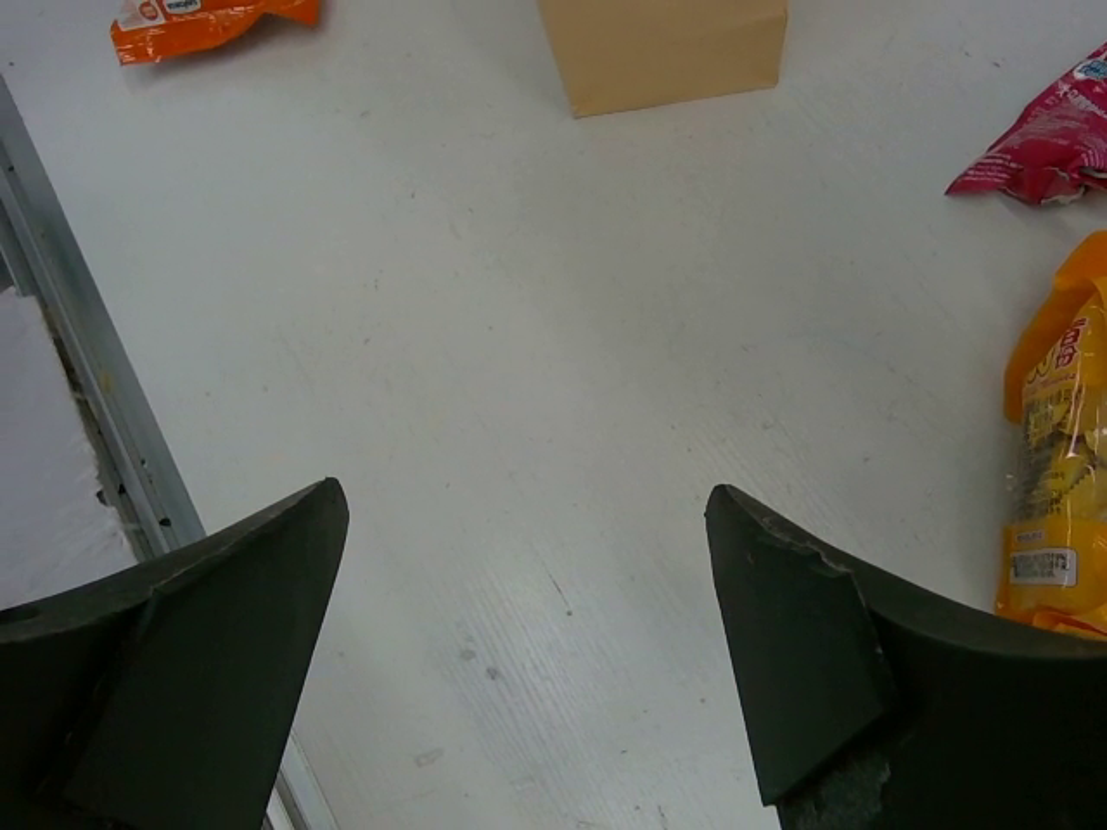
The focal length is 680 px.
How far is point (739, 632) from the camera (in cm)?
12.7
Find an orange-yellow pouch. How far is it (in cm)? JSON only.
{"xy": [1055, 384], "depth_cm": 26.0}
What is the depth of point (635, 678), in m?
0.317
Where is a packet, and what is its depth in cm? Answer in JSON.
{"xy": [151, 30], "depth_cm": 42.0}
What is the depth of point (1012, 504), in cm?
29.7
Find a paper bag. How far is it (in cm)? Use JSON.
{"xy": [628, 52], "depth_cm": 33.1}
